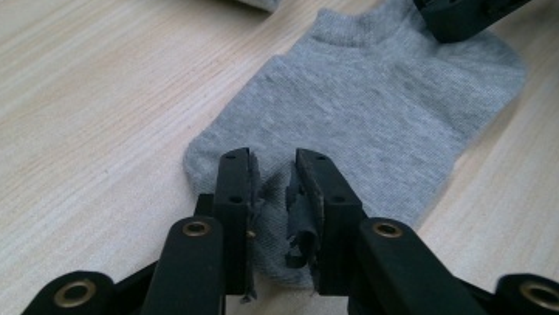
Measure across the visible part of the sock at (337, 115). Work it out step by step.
Real size ≈ 7.7 cm
Endpoints: (275, 56), (429, 202)
Size in the image = sqrt((429 - 275)^2 + (202 - 56)^2) = 212 px
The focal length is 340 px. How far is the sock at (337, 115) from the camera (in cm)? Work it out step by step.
Depth = focal length * real size / size in the image = 340 * 7.7 / 212 = 12.3 cm
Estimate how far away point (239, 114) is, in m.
0.122
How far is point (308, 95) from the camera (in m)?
0.122
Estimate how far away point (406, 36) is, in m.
0.143
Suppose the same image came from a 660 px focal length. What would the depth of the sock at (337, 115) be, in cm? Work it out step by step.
Depth = focal length * real size / size in the image = 660 * 7.7 / 212 = 24.0 cm
